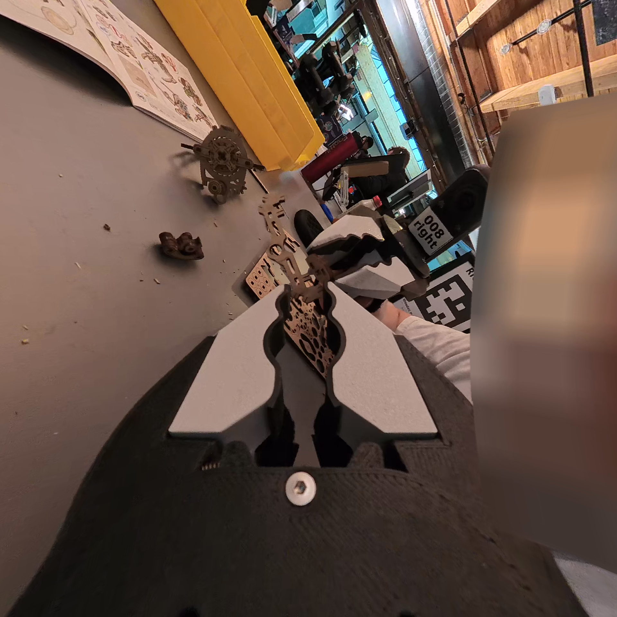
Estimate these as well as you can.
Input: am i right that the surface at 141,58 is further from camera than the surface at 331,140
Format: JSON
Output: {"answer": false}
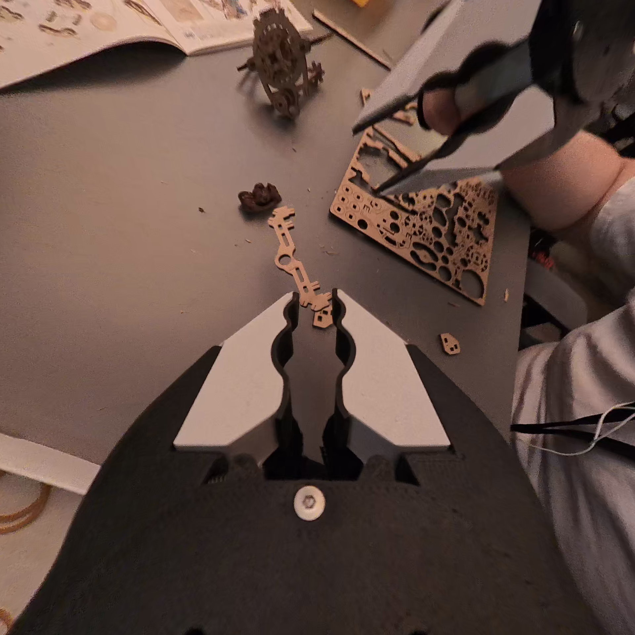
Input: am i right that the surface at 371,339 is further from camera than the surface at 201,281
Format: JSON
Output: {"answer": false}
